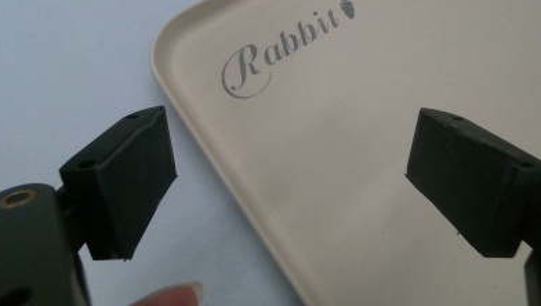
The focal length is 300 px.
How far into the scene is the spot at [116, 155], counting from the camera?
~7 centimeters
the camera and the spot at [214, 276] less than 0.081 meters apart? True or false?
false
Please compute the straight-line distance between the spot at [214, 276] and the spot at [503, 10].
~23 centimeters
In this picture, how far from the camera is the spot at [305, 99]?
~17 centimeters
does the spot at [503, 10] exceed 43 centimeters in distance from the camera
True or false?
false
